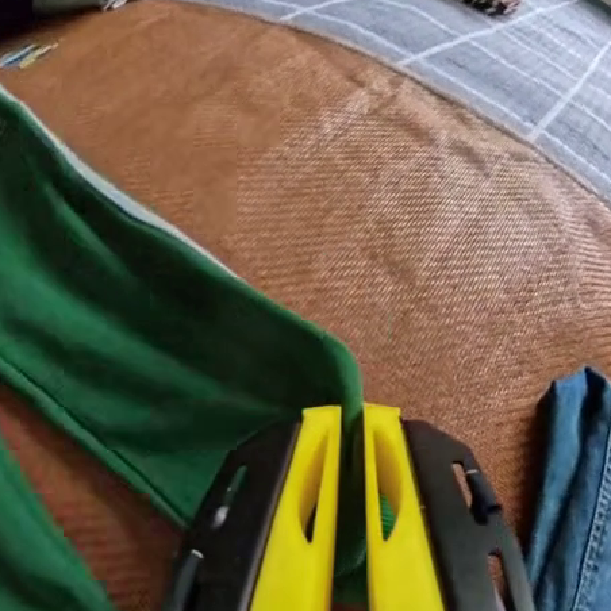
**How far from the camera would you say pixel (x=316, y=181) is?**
Looks like 38.6 centimeters.

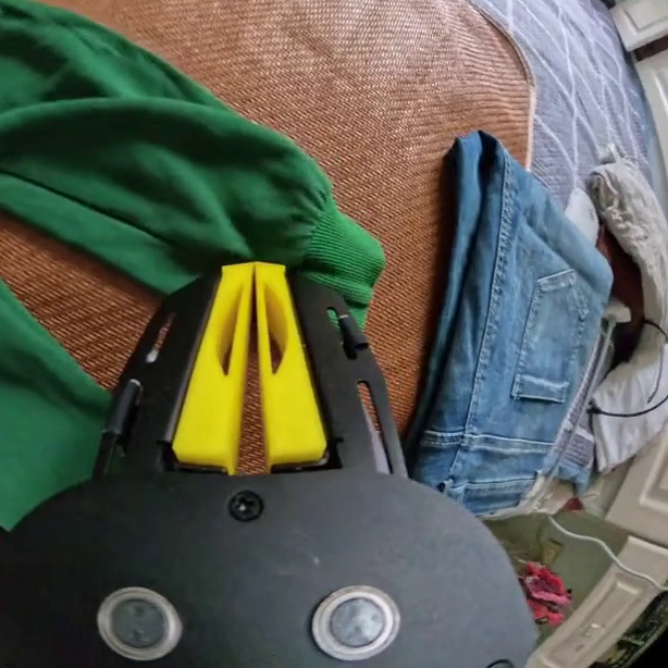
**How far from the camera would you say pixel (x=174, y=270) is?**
Looks like 18.9 centimeters.

